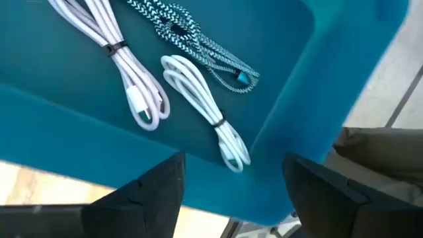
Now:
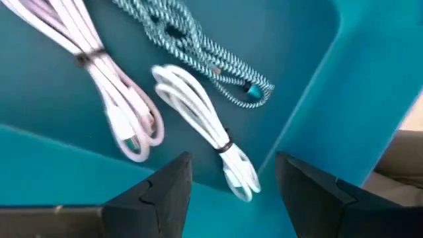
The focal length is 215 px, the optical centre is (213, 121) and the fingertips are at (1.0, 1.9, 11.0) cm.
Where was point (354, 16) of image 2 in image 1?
[326, 16]
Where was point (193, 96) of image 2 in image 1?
[193, 79]
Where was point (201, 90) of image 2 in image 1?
[199, 75]
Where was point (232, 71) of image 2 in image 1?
[223, 61]
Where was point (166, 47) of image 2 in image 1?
[172, 41]
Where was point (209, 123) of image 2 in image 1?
[207, 103]
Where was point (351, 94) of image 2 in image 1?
[324, 81]
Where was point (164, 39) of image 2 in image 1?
[170, 34]
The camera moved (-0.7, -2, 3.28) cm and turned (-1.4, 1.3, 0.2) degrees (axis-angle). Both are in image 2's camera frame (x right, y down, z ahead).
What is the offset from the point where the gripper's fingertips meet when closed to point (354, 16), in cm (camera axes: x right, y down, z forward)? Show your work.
In image 1: (326, 16)
Lens distortion: small
Without the rotation = (326, 16) rotated by (1.4, -1.3, -0.2) degrees = (321, 10)
Shift in x = 321 - 354 = -33 px
Pixels from centre = 321 - 213 = 108 px
Depth = (focal length * move right - pixels from centre * move ahead) / shift = (215 * (-0.7) - 108 * 3.28) / (-33) = (-150.5 - 354.24) / (-33) = -504.74 / (-33) = 15.3 cm
Right of the camera: about 10.2 cm
Down from the camera: about -7.6 cm
Offset = (right, down, depth) - fingertips = (10.2, -7.6, 15.3) - (1.0, 1.9, 11.0) = (9.2, -9.5, 4.3) cm
Between the fingers? no
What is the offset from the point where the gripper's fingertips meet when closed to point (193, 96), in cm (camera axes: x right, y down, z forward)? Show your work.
In image 1: (193, 79)
Lens distortion: small
Without the rotation = (193, 79) rotated by (1.4, -1.3, -0.2) degrees = (188, 73)
Shift in y = 73 - 96 = -23 px
Pixels from centre = 73 - 121 = -48 px
Depth = (focal length * move down - pixels from centre * move ahead) / shift = (215 * (-2) - (-48) * 3.28) / (-23) = (-430 - (-157.44)) / (-23) = -272.56 / (-23) = 11.9 cm
Right of the camera = (x - centre x) * depth / focal length = (193 - 213) * 11.9 / 215 = -1.1 cm
Down from the camera = (y - centre y) * depth / focal length = (96 - 121) * 11.9 / 215 = -1.4 cm
Offset = (right, down, depth) - fingertips = (-1.1, -1.4, 11.9) - (1.0, 1.9, 11.0) = (-2.1, -3.3, 0.9) cm
Between the fingers? no
